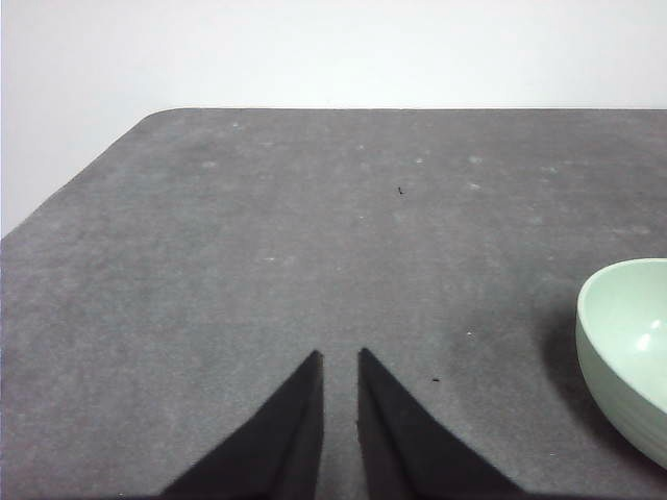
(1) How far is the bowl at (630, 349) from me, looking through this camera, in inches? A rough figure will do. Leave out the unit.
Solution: 10
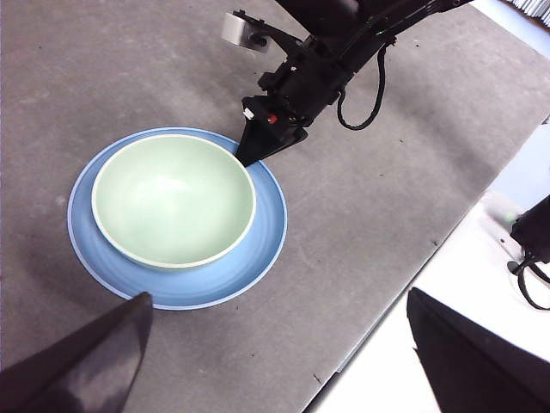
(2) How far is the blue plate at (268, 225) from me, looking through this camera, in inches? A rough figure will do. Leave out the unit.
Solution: 16
